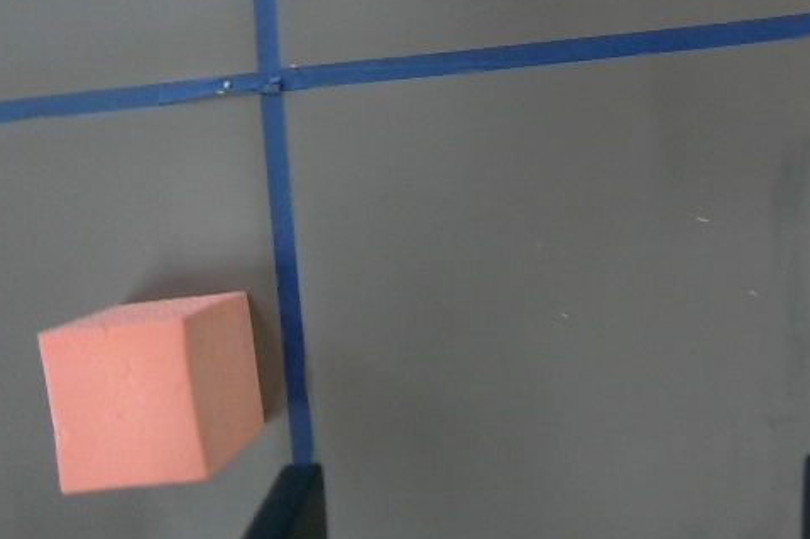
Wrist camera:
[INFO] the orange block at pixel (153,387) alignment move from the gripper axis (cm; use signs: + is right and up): (-14, -3)
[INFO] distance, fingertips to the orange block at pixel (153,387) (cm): 19
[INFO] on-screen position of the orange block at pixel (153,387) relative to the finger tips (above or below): above
